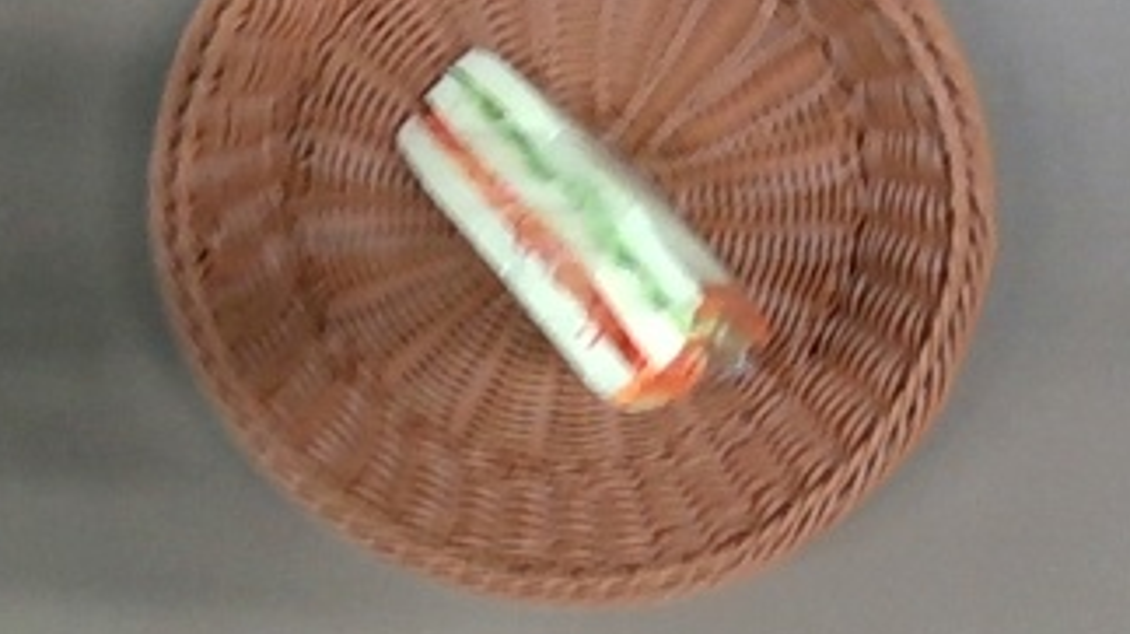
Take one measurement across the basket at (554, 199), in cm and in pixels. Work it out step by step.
Physical size ≈ 29.1 cm
Edge pixels: (152, 199), (988, 199)
Size in the image = 988 - 152 = 836 px
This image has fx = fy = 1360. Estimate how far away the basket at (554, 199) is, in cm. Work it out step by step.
Depth = focal length · physical size / size in the image = 1360 · 29.1 / 836 = 47.3 cm
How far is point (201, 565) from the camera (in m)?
0.593
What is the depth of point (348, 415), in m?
0.532
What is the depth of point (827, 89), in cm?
49.5
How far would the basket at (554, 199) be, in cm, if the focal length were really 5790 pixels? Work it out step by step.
Depth = focal length · physical size / size in the image = 5790 · 29.1 / 836 = 201.5 cm
